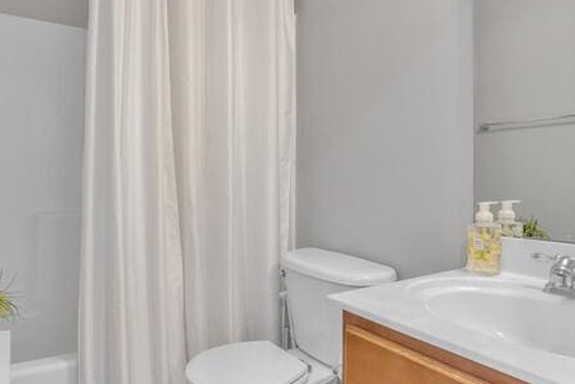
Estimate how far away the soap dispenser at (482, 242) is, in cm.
113.7
